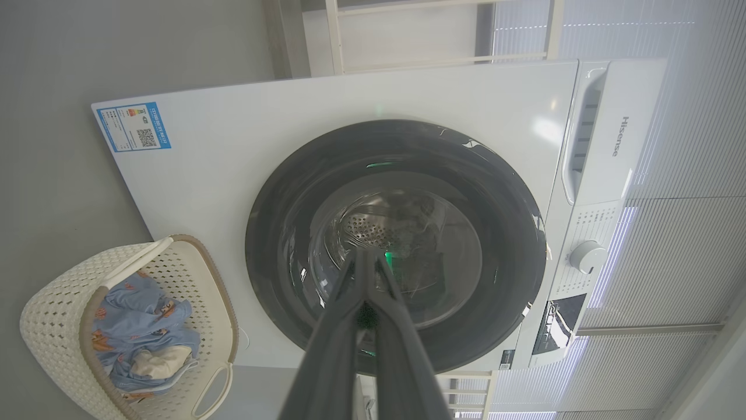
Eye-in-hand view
width of the knob at (588, 256)? [centimetres] 5.5cm.
Depth of the door at (273, 233) from the viewer? [centimetres] 46.7cm.
If you stretched a string from the door at (273, 233) straight to the knob at (588, 256), how long would it be? [centimetres] 53.7cm.
